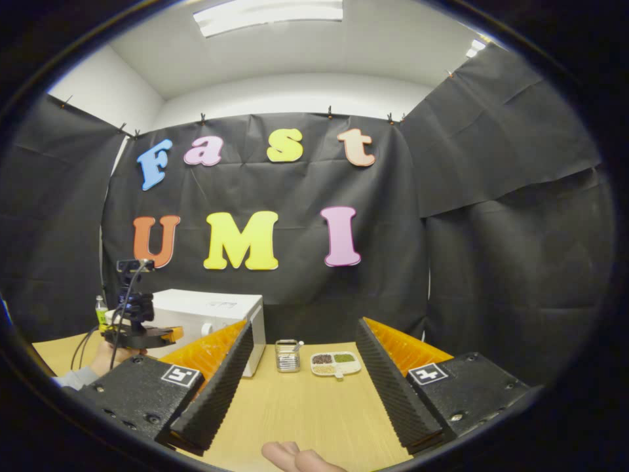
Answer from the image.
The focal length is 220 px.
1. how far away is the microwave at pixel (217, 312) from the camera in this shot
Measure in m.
Depth: 0.51 m.
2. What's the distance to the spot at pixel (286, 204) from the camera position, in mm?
About 987 mm from the camera.
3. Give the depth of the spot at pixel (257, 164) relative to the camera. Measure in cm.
Roughly 100 cm from the viewpoint.
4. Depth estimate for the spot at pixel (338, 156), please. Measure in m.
I'd say 1.05 m.
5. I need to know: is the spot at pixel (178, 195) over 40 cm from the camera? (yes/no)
yes
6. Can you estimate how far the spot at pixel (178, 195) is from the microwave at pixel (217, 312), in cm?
About 77 cm.
